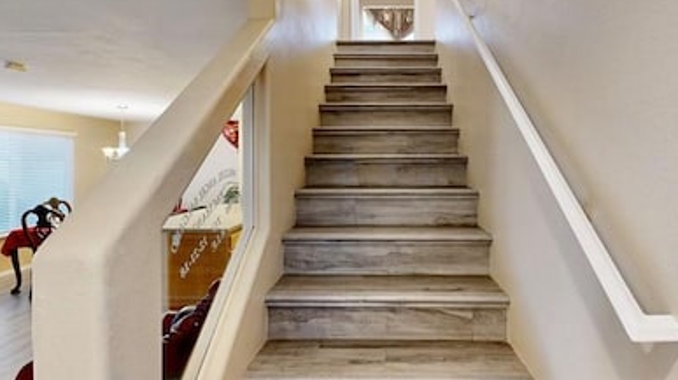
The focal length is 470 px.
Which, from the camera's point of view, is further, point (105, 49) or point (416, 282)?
point (105, 49)

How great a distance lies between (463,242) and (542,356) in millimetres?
696

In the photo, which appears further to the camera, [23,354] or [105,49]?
[23,354]

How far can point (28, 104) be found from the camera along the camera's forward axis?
6.26 m

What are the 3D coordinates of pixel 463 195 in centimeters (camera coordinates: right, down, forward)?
(64, 2, 233)

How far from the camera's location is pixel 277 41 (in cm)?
200

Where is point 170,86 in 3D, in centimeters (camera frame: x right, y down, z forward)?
(-165, -104, 479)

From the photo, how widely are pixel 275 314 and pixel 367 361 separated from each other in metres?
0.41

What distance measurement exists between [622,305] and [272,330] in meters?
1.31

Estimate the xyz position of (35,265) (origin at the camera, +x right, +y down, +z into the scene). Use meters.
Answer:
(-0.47, 0.11, 0.79)

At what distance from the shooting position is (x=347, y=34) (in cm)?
574

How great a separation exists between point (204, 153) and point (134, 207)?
34 centimetres

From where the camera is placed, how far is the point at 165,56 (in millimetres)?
3466

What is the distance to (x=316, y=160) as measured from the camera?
8.79 feet

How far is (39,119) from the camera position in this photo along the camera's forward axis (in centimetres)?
670

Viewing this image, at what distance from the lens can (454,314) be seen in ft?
5.75

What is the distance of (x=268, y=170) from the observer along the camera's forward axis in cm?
193

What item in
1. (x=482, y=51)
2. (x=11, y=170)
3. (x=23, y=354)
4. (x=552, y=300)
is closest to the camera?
(x=552, y=300)

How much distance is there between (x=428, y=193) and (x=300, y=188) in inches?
27.8

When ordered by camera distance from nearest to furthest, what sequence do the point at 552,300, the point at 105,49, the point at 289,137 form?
the point at 552,300
the point at 289,137
the point at 105,49

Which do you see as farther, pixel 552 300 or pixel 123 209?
pixel 552 300

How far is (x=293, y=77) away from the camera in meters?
2.39

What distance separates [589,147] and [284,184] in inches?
55.3
